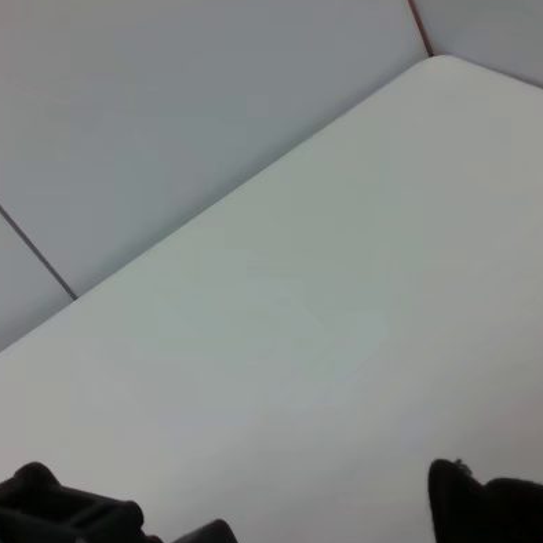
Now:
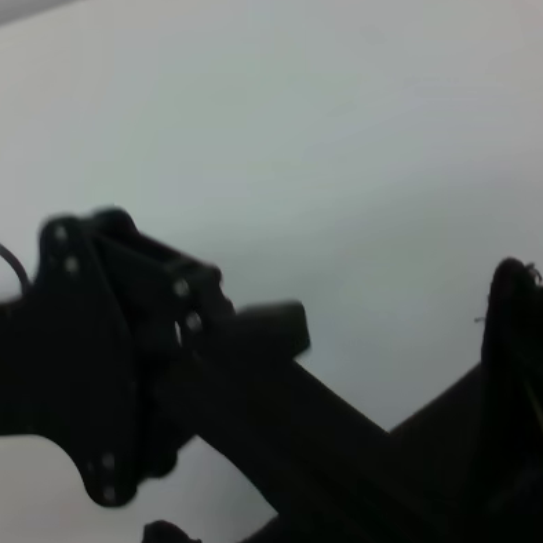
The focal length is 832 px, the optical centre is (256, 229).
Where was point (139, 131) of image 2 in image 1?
[145, 410]
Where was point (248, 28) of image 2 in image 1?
[225, 283]
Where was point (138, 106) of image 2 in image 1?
[140, 386]
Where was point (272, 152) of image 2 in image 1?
[269, 395]
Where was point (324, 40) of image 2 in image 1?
[294, 275]
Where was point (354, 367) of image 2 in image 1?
out of view
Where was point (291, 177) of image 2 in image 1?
[292, 415]
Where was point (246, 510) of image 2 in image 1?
out of view
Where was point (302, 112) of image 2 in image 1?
[289, 348]
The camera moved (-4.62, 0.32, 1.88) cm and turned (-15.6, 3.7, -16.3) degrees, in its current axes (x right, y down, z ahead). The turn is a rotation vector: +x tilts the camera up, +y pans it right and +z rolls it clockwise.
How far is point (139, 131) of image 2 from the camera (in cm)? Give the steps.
In image 1: (145, 410)
Lens distortion: small
With the camera's turn undone = (145, 410) rotated by (15.6, -3.7, 16.3) degrees = (78, 139)
Parallax in x = 78 − 139 = -61 px
Pixels from centre = 78 − 256 = -178 px
Depth = (focal length × move right − pixels from centre × move ahead) ÷ parallax = (832 × (-4.62) − (-178) × 1.88) ÷ (-61) = (-3843.84 − (-334.64)) ÷ (-61) = -3509.2 ÷ (-61) = 57.5 cm
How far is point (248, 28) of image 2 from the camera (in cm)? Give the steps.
In image 1: (225, 283)
Lens distortion: small
With the camera's turn undone = (225, 283) rotated by (15.6, -3.7, 16.3) degrees = (189, 38)
Parallax in x = 189 − 248 = -59 px
Pixels from centre = 189 − 256 = -67 px
Depth = (focal length × move right − pixels from centre × move ahead) ÷ parallax = (832 × (-4.62) − (-67) × 1.88) ÷ (-59) = (-3843.84 − (-125.96)) ÷ (-59) = -3717.88 ÷ (-59) = 63.0 cm
